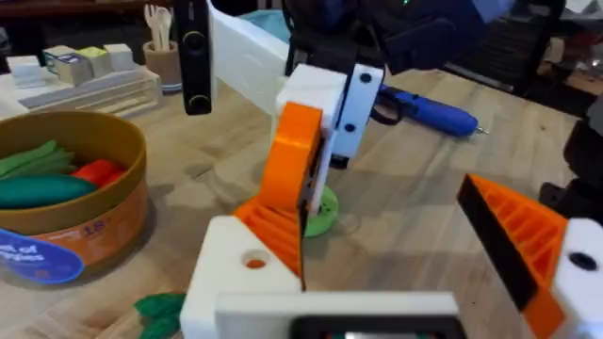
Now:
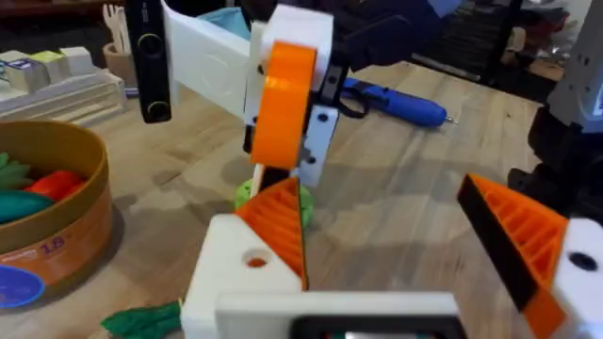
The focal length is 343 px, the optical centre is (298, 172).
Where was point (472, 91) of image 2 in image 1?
[505, 102]
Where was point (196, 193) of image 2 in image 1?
[225, 188]
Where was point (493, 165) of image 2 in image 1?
[524, 178]
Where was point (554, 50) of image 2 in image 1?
[594, 63]
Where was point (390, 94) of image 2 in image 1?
[420, 101]
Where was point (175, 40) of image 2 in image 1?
[217, 39]
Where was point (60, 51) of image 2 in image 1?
[104, 47]
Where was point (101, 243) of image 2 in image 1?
[135, 230]
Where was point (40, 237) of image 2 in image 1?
[83, 220]
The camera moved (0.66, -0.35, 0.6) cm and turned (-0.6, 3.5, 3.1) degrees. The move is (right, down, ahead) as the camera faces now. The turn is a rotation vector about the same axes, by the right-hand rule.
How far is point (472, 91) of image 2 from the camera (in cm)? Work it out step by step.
In image 1: (505, 102)
Lens distortion: small
Corrected for the turn = (505, 102) rotated by (0.6, -3.5, -3.1) degrees = (474, 90)
Parallax in x = 474 - 472 = 2 px, too small to triangulate
Depth by eye ~ 81.1 cm
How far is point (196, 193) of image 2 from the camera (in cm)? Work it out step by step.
In image 1: (225, 188)
Lens distortion: small
Corrected for the turn = (225, 188) rotated by (0.6, -3.5, -3.1) degrees = (204, 189)
Parallax in x = 204 - 196 = 8 px, too small to triangulate
Depth by eye ~ 40.3 cm
